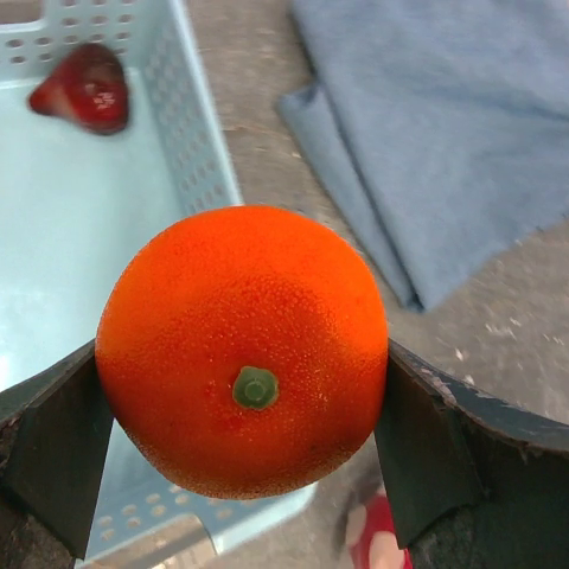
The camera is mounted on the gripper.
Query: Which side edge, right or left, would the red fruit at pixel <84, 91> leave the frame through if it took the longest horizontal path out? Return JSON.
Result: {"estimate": "right"}
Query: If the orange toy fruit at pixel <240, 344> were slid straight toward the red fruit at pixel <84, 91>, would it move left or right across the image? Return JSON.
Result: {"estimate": "left"}
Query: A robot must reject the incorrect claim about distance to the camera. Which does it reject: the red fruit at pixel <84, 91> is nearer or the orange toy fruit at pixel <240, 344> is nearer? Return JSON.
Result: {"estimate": "the red fruit is nearer"}
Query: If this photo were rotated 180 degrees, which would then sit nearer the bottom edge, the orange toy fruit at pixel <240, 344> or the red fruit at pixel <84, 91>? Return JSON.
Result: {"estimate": "the red fruit"}
